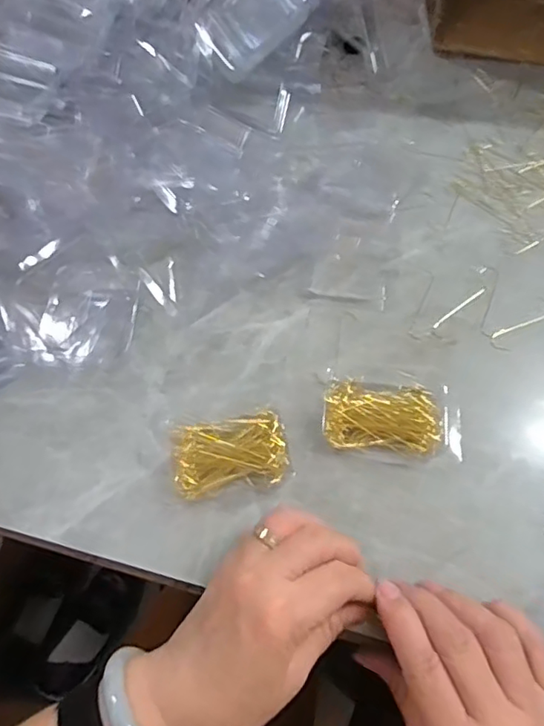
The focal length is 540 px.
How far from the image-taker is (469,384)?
376 millimetres

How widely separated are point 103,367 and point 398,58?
43.1 cm

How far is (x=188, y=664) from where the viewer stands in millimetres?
275

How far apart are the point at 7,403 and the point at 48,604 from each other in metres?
0.825

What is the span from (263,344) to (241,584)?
0.583 ft

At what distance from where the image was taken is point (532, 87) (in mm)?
524

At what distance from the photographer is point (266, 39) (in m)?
0.487

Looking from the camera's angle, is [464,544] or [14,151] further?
[14,151]

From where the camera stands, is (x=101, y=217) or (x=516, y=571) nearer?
(x=516, y=571)

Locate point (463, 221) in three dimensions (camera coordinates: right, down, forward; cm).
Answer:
(16.0, -11.9, 45.6)

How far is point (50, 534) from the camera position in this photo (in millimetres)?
347

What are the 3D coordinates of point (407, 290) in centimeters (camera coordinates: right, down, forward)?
(10.4, -5.6, 42.1)

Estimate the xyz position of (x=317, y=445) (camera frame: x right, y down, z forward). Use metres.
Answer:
(0.029, 0.054, 0.362)

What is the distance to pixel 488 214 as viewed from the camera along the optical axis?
1.505 feet

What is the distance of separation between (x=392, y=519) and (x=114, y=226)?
31.0 centimetres

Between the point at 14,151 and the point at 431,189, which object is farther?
the point at 431,189

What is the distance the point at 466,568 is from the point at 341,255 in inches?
9.65

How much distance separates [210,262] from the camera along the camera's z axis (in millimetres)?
444

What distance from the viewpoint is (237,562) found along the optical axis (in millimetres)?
293

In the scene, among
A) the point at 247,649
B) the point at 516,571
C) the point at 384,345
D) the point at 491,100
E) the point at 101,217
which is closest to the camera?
the point at 247,649

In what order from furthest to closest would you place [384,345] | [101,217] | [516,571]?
[101,217], [384,345], [516,571]

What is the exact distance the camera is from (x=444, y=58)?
549 millimetres

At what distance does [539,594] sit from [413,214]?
0.296 metres
